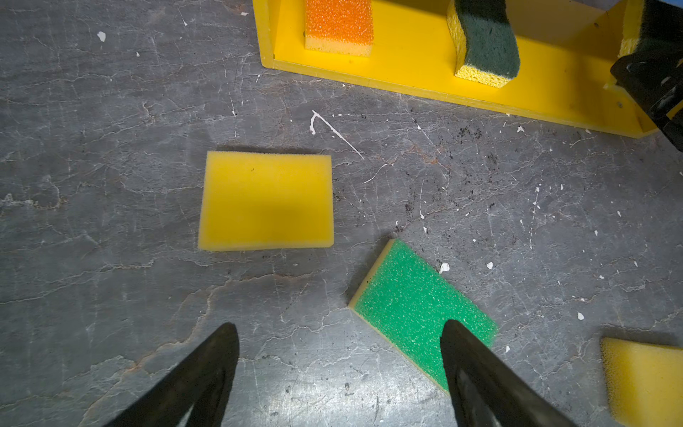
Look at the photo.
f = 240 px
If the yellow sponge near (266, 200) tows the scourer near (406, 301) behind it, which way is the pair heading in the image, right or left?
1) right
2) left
2

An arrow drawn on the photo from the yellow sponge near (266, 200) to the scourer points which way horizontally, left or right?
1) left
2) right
2

